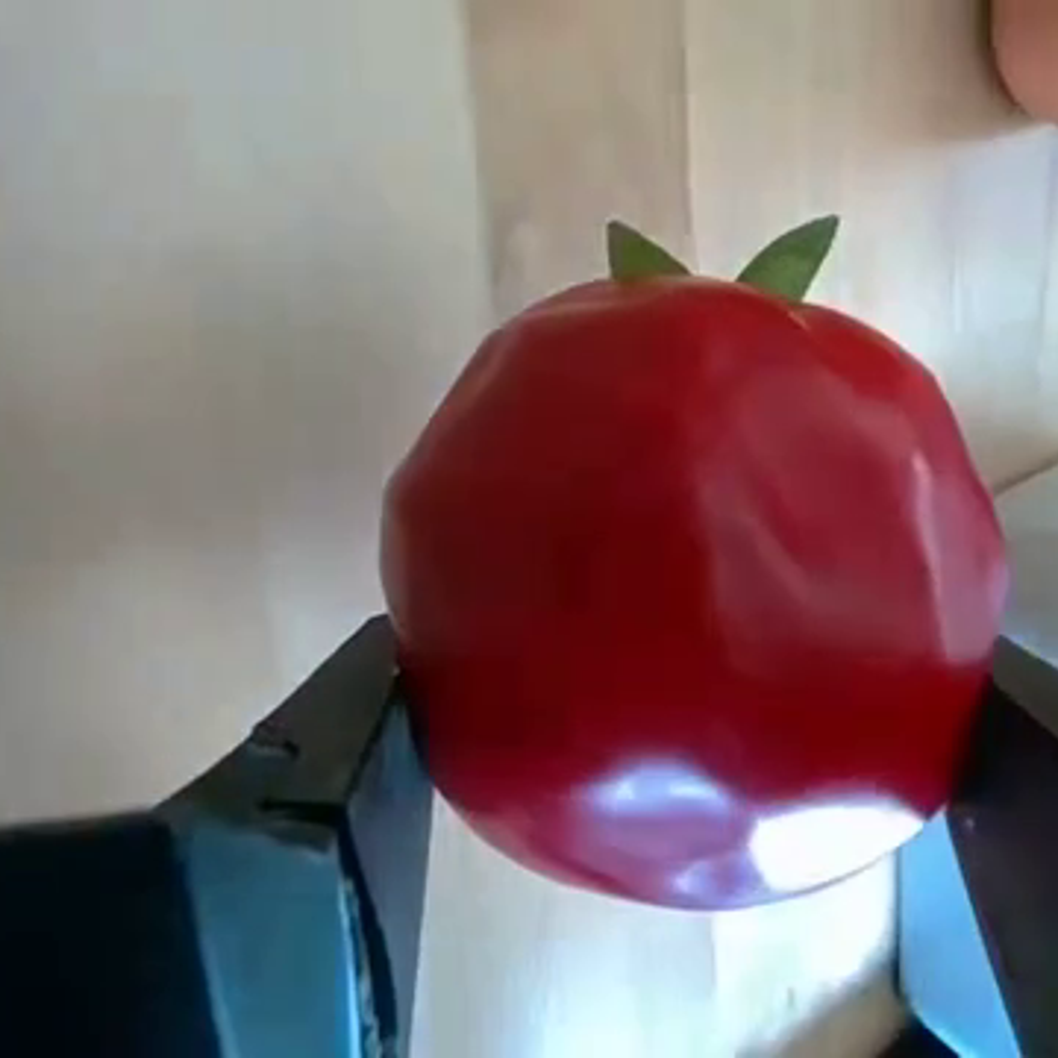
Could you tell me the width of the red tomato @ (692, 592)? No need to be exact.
Around 0.06 meters, I'd say.
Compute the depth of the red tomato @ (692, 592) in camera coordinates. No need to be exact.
Estimated at 0.07 meters.
